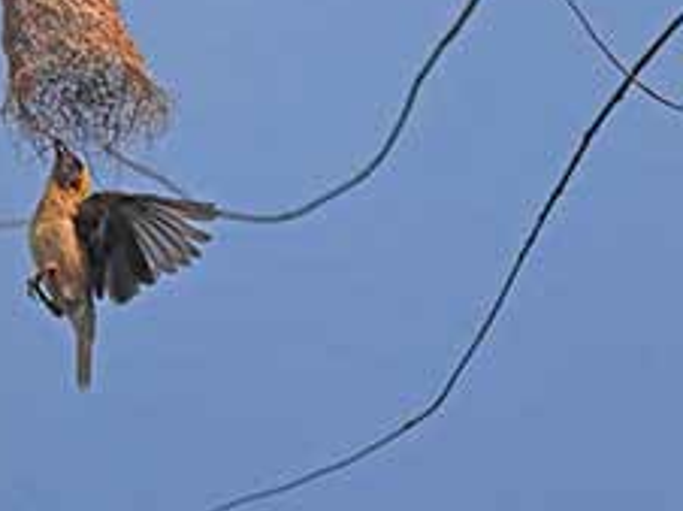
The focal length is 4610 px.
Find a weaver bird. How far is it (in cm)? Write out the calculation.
Pixel: (104, 246)
Edges: (34, 297), (203, 201)
Size in pixels = sqrt((203 - 34)^2 + (297 - 201)^2) = 194 px
Real size ≈ 11.8 cm
Depth = focal length * real size / size in pixels = 4610 * 11.8 / 194 = 280.4 cm
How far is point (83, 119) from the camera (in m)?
2.74
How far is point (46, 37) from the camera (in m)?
2.73
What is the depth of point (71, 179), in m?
2.79
